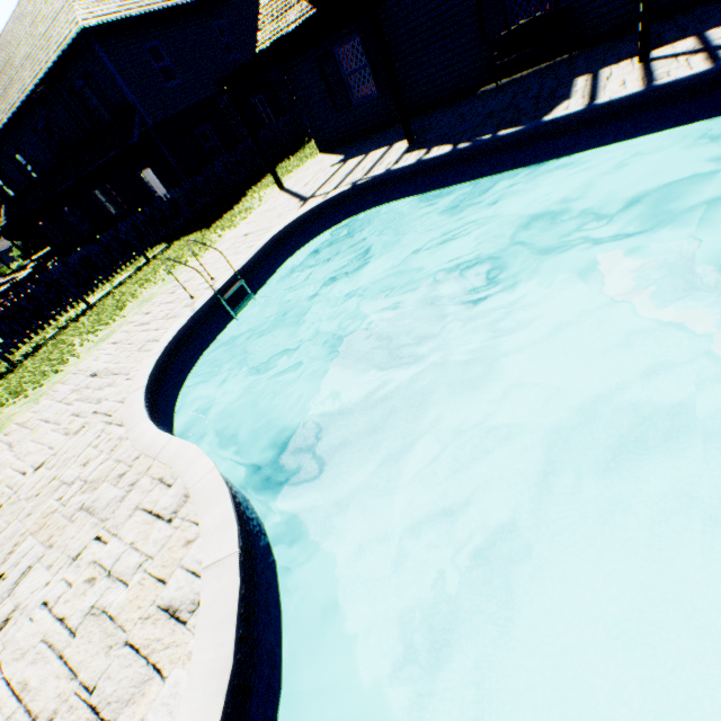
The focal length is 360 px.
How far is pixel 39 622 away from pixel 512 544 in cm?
473

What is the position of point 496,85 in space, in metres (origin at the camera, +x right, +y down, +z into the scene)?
(3.71, -7.52, 9.84)

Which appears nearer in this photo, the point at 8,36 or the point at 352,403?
the point at 352,403

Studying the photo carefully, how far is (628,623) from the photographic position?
346 centimetres

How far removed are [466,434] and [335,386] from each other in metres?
3.09

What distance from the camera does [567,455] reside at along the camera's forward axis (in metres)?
4.78

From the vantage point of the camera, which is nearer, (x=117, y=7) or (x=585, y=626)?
(x=585, y=626)

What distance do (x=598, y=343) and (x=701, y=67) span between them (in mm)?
4519

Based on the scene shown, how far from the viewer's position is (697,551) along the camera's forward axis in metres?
3.62

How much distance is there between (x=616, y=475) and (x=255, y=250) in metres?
7.74

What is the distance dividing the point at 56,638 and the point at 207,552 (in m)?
1.44

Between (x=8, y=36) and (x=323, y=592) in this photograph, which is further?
(x=8, y=36)

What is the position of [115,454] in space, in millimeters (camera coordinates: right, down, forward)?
(-3077, 1181, 4527)

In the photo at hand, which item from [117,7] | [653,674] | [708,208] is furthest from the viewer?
[117,7]

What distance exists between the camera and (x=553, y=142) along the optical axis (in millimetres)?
6703

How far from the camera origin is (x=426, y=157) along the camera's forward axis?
793 cm

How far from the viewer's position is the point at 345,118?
12.7 m

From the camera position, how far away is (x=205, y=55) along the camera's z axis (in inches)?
725

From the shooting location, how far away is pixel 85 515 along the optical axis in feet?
12.8

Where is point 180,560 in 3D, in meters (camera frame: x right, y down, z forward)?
(-1.48, 1.64, 2.96)

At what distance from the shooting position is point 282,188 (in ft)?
39.5

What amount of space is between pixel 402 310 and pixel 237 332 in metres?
3.85

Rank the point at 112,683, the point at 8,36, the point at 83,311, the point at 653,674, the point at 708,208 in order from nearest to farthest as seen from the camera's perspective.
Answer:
the point at 112,683
the point at 653,674
the point at 708,208
the point at 83,311
the point at 8,36
